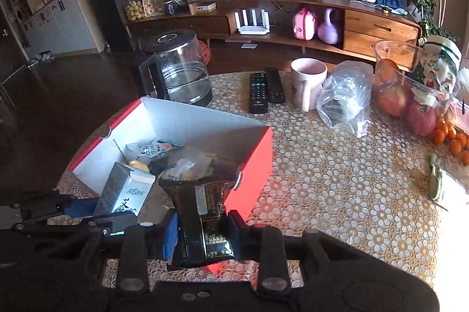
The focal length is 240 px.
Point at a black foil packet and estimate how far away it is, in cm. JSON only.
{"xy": [206, 212], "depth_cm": 12.7}
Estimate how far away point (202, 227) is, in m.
0.12
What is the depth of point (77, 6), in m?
2.21
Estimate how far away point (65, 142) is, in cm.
160.8
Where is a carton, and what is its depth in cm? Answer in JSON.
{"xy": [126, 193], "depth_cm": 21.1}
